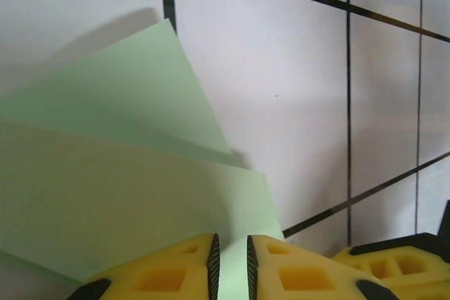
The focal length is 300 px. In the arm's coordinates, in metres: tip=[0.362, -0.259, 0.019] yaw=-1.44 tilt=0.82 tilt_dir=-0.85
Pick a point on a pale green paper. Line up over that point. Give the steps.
Pale green paper: pixel (81, 206)
Spot straight below the gripper: (220, 241)
Offset right in the picture ≈ -0.042 m
Offset up in the picture ≈ 0.019 m
Picture right, in the arm's axes = (cos(yaw), sin(yaw)) = (cos(-1.44), sin(-1.44)) = (0.130, -0.991)
Picture up, in the arm's axes = (-sin(yaw), cos(yaw)) = (0.991, 0.130)
Move = offset right · picture right + offset up · picture up = -0.042 · (0.130, -0.991) + 0.019 · (0.991, 0.130) = (0.013, 0.044) m
New position = tip + move = (0.362, -0.259) + (0.013, 0.044) = (0.375, -0.215) m
Length of the move = √(0.013² + 0.044²) = 0.046 m
Lined up already (within 0.02 m)? 0.046 ≥ 0.02, so no
